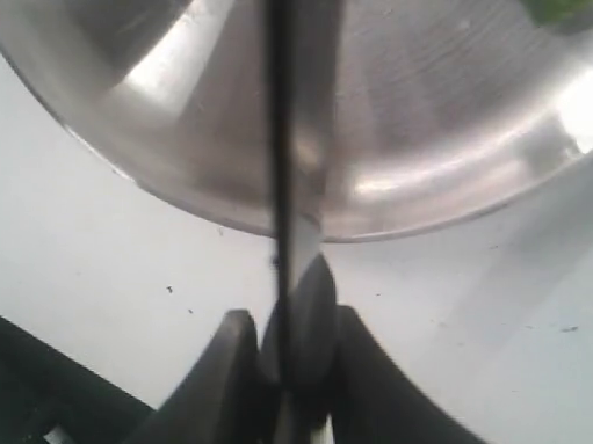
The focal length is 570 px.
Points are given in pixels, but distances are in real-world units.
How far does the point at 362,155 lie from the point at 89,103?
10.7cm

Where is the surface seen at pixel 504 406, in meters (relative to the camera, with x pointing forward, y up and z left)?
(0.242, -0.076, -0.085)

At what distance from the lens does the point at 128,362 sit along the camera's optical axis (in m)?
0.292

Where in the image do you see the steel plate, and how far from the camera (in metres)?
(140, 68), 0.214 metres

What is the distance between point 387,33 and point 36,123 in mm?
153

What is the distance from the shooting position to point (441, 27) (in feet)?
0.598

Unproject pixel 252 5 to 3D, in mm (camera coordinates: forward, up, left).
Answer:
(195, 74, 15)

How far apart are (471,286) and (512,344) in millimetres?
29

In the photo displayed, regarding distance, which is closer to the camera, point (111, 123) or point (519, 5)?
point (519, 5)

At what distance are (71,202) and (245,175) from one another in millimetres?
92

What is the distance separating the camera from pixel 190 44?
20.6cm

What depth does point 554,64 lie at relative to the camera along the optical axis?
178 millimetres

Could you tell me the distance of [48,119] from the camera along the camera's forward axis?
241 millimetres

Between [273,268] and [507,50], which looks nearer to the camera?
[507,50]

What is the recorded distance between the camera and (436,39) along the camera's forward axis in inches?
7.26

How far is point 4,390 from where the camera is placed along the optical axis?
16.38 inches

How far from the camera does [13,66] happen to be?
0.215m
